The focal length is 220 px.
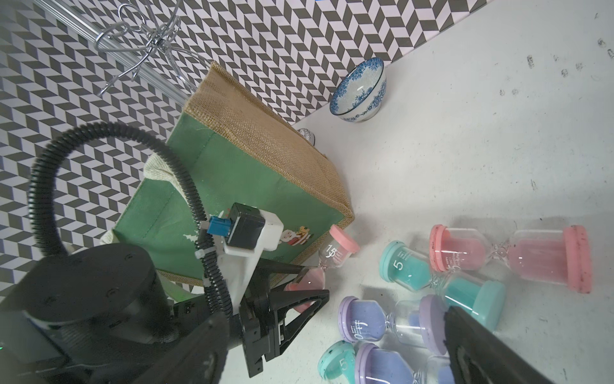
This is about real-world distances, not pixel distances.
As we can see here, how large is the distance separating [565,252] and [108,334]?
316 mm

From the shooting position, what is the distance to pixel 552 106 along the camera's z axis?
0.22 meters

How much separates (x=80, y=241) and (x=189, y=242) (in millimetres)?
519

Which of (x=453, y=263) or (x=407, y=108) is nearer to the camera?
(x=453, y=263)

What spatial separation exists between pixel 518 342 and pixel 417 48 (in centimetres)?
45.0

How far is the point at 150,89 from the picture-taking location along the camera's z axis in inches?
26.12

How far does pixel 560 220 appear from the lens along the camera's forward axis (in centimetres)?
18.1

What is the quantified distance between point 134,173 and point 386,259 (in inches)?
29.39

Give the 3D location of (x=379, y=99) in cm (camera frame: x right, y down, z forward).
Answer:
(10.5, -17.5, 39.5)

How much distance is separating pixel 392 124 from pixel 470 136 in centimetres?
13.2

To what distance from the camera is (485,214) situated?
0.719 feet

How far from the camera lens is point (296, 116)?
0.69 meters

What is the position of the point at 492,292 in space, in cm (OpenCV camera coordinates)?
(13.1, 6.6, 16.5)

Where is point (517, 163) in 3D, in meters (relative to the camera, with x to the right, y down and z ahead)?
(0.201, -0.036, 0.220)

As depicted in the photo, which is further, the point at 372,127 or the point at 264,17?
the point at 264,17

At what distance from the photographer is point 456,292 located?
7.07 inches

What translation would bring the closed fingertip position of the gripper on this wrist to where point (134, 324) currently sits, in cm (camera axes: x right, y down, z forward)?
(-13.2, 2.9, 5.2)

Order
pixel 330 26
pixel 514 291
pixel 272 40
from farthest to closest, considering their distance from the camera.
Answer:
pixel 272 40 > pixel 330 26 > pixel 514 291

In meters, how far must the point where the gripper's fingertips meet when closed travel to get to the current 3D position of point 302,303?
0.17

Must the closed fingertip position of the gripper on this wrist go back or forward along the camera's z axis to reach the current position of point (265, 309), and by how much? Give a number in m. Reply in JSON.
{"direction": "forward", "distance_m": 0.115}

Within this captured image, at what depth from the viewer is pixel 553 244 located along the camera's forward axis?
155mm

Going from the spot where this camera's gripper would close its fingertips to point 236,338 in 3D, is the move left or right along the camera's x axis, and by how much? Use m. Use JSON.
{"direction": "left", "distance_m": 0.075}

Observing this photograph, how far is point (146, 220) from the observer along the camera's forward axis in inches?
8.98

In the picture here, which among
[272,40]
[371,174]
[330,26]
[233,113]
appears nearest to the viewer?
[233,113]

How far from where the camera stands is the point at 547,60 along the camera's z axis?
0.816 feet

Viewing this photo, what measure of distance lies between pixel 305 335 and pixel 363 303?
0.12 meters

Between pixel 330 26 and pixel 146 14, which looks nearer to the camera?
pixel 330 26
